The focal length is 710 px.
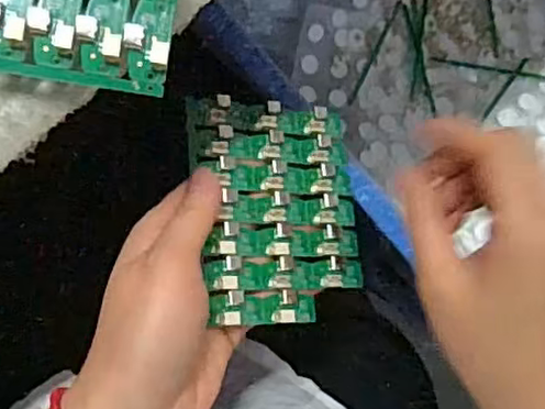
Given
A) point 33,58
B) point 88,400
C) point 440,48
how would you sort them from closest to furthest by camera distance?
point 33,58, point 88,400, point 440,48

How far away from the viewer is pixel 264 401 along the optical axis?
1.352 feet

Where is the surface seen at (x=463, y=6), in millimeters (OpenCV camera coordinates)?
(182, -190, 675)

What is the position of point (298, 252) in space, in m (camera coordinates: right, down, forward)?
(0.013, 0.025, 0.368)

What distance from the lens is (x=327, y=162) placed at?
386 mm

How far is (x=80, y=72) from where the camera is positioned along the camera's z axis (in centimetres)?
25.9

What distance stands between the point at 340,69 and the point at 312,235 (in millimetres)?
320

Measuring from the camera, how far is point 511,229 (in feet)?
0.983

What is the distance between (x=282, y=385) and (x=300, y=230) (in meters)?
0.117

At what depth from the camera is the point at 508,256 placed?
0.302 m

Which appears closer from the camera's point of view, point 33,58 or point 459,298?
point 33,58

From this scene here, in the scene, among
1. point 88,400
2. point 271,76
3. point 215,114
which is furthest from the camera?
point 271,76

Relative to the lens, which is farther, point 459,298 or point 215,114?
point 215,114

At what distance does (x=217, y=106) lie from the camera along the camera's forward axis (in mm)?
363

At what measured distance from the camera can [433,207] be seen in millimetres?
327

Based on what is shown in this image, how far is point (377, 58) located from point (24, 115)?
45.2 centimetres

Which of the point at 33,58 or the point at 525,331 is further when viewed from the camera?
the point at 525,331

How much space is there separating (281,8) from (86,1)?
0.372m

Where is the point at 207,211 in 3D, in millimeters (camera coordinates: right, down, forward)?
(-30, 3, 324)

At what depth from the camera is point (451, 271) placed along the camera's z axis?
0.312 m

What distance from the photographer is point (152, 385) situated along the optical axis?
29.4 centimetres

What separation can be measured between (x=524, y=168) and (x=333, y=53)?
15.16 inches

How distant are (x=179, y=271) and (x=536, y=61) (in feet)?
1.662
